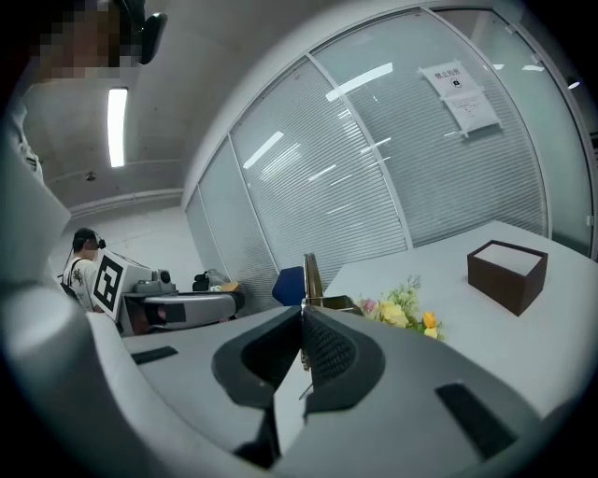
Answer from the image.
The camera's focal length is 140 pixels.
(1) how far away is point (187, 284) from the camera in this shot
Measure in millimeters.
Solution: Approximately 2318 millimeters
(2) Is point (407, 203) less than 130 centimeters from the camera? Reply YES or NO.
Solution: YES
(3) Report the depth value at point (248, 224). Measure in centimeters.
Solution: Approximately 141.2 centimeters
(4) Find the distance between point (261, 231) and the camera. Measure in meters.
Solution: Approximately 1.303 meters
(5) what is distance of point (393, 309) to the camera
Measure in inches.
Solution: Approximately 10.0 inches
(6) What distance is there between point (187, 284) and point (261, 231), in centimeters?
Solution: Approximately 237.5 centimeters
